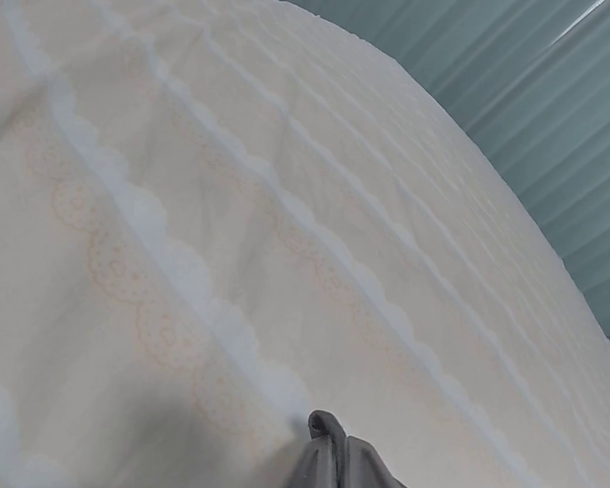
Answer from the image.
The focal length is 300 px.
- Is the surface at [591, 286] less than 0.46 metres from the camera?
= no
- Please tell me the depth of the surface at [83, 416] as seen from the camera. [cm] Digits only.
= 6.6
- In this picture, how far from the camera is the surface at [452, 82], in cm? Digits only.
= 114.0
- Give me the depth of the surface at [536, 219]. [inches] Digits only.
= 43.4
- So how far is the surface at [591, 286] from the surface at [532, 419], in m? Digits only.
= 1.371
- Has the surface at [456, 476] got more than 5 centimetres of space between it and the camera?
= yes
